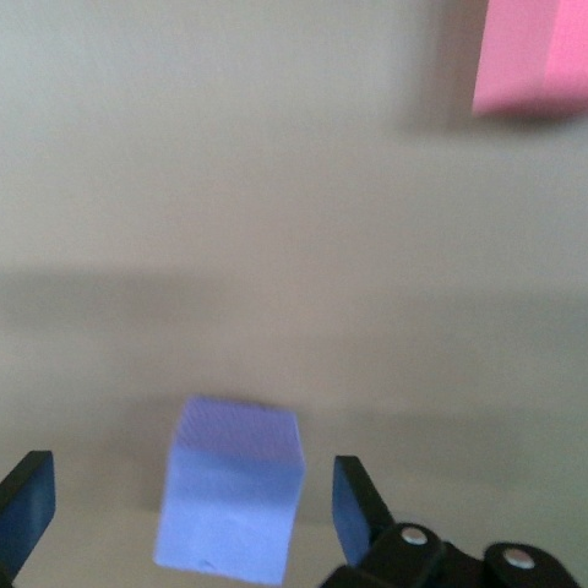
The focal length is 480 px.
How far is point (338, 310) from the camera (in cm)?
24.4
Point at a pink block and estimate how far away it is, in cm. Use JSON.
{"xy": [545, 60], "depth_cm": 15.6}
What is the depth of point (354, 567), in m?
0.087
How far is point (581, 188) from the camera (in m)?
0.220
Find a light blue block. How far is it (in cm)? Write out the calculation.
Location: (235, 474)
Endpoints: (166, 478), (298, 501)
Size in the image = sqrt((298 - 166)^2 + (501 - 478)^2) = 134 px
Real size: about 5.7 cm
Depth = focal length * real size / size in the image = 480 * 5.7 / 134 = 20.4 cm
